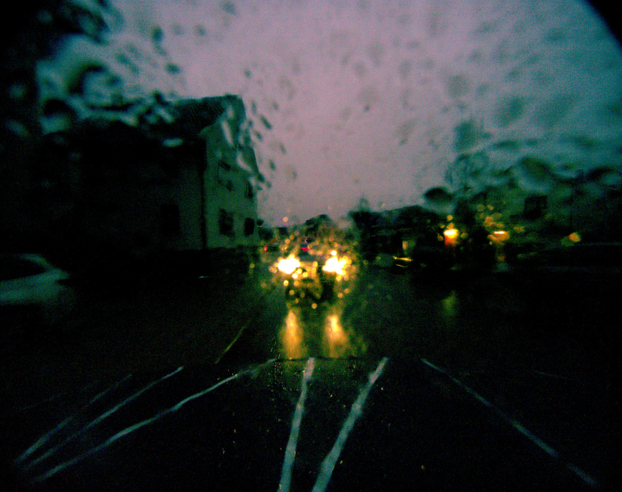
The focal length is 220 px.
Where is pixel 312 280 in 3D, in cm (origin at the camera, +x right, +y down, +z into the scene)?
(1, 104, 714)

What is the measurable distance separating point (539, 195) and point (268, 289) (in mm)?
29120

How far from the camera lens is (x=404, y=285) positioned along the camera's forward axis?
8.77 metres

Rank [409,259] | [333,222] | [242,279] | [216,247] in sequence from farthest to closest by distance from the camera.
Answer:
[333,222] > [409,259] > [216,247] > [242,279]

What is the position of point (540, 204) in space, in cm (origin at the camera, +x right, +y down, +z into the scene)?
(2319, -446, 2223)

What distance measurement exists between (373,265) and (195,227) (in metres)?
12.5

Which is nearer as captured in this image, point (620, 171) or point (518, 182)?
point (620, 171)

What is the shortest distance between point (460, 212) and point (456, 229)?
861 cm

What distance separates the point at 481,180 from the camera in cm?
850

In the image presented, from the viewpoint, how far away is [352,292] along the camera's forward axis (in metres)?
7.53

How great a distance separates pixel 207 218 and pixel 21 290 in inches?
311

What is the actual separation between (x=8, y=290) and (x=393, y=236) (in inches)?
1823

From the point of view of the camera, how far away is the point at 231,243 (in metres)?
13.4

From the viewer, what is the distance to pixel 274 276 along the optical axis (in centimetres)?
1217

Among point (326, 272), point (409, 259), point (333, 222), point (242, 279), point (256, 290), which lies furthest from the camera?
point (333, 222)

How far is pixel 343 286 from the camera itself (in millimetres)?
8570

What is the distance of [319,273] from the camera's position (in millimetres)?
6942

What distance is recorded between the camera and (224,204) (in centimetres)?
1249

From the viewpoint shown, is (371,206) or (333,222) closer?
(371,206)

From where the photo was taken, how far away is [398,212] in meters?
55.7

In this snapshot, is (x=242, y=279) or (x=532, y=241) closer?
(x=242, y=279)

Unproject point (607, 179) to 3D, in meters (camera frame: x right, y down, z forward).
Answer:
(10.21, -2.37, 7.54)

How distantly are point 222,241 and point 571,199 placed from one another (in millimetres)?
30289
